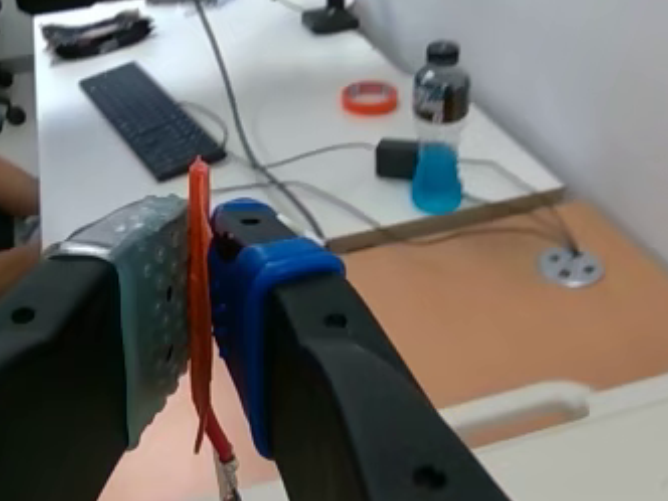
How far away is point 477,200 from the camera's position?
105.2 centimetres

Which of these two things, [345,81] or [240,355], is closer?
[240,355]

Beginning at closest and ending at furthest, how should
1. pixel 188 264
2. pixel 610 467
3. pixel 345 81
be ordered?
pixel 188 264 < pixel 610 467 < pixel 345 81

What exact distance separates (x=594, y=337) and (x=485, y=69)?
0.534 metres

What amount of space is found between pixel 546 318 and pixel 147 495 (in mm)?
461

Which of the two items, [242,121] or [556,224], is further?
[242,121]

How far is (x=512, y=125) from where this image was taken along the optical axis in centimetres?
120.7

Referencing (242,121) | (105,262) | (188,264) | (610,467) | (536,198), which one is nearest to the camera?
(105,262)

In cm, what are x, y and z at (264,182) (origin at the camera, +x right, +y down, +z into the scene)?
(-10.0, -9.8, 110.9)

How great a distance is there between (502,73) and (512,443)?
82.4 cm

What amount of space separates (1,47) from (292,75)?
1.982 meters

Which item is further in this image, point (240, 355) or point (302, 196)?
point (302, 196)

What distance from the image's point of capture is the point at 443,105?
0.943 metres

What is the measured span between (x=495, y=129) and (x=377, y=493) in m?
1.179

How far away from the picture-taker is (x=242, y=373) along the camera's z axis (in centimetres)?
11.0

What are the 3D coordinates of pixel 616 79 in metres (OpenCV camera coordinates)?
(0.334, -0.204, 0.948)

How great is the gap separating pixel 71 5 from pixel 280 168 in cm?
45.9

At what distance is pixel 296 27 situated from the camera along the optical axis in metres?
1.567

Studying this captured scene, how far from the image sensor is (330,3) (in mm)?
1549

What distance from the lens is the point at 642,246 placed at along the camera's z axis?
97.8 centimetres

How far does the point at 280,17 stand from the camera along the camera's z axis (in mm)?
1612

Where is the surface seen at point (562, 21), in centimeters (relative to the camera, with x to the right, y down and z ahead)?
(29.3, -29.6, 101.9)

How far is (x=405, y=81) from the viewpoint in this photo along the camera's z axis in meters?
1.351
